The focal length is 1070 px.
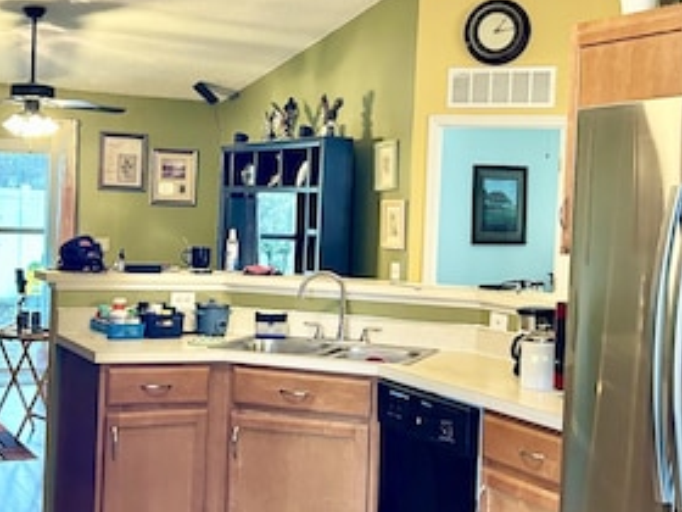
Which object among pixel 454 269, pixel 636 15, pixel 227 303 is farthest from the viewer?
pixel 454 269

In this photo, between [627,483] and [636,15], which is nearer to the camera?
[627,483]

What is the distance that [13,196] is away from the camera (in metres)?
8.65

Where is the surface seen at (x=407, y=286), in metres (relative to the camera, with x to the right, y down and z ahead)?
(0.27, 0.12, 4.35)

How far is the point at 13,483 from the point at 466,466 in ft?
9.63

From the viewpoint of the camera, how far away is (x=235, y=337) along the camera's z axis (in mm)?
4498

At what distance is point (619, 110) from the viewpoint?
2680 millimetres

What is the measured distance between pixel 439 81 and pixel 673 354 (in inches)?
158

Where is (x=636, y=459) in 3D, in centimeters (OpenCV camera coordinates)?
(70, 48, 257)

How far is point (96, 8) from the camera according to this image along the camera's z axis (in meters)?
6.54

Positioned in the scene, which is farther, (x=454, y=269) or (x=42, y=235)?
(x=42, y=235)

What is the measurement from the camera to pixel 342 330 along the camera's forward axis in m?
4.42

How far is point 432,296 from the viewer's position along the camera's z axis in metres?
4.25

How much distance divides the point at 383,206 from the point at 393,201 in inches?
4.9

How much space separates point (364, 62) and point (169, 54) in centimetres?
170

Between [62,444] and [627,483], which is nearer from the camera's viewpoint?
[627,483]

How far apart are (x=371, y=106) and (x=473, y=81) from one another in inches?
33.2

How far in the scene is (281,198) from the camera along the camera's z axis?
23.6 feet

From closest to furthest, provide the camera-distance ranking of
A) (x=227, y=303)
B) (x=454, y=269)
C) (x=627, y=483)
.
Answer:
(x=627, y=483) < (x=227, y=303) < (x=454, y=269)

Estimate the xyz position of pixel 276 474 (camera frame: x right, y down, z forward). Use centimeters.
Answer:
(-24, 81, 398)

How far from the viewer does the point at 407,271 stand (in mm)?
6312

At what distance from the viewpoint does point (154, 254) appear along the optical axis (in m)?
9.01

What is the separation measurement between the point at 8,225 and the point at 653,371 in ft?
23.2
